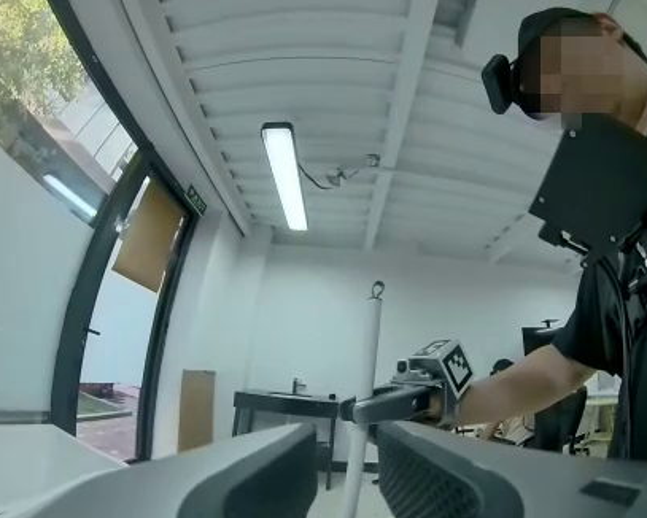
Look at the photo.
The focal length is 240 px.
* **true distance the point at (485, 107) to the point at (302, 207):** 2.88m
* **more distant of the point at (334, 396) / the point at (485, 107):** the point at (334, 396)
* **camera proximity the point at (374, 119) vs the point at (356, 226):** the point at (374, 119)
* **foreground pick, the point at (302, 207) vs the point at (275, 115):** the point at (275, 115)
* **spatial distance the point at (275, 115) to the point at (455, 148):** 2.56m
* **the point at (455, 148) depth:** 3.17m
